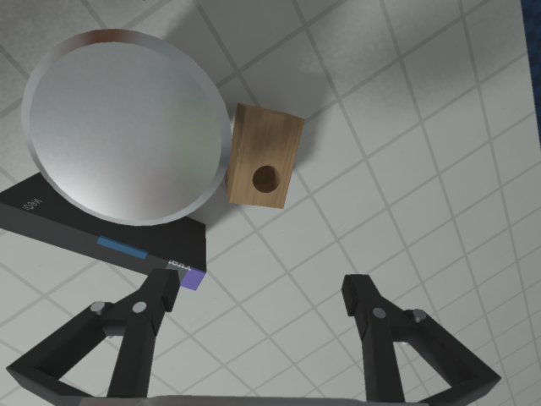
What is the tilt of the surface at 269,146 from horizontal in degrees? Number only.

0

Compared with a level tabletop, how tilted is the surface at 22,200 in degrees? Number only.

90

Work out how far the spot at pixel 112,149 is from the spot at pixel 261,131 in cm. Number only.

10

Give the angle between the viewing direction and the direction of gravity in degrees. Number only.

25

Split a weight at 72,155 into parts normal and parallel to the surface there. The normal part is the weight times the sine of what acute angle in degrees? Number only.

90

